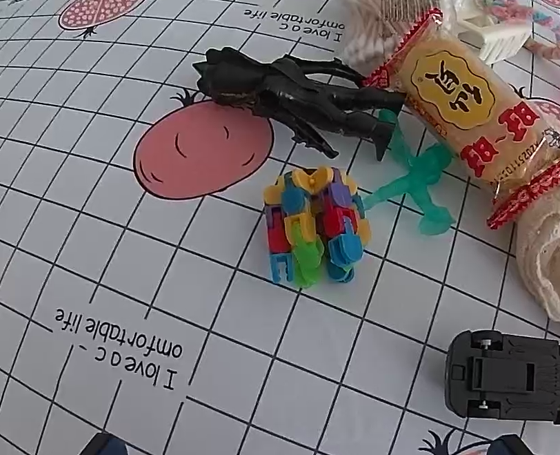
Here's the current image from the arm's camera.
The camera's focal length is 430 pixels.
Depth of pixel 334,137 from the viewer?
21.4 cm.

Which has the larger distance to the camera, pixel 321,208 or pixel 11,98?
Pixel 11,98.

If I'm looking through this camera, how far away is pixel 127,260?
18.9 cm.

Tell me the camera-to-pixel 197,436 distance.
15.6 cm.

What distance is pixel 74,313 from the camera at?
17.9 cm.

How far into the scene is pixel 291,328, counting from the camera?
17.4 cm.

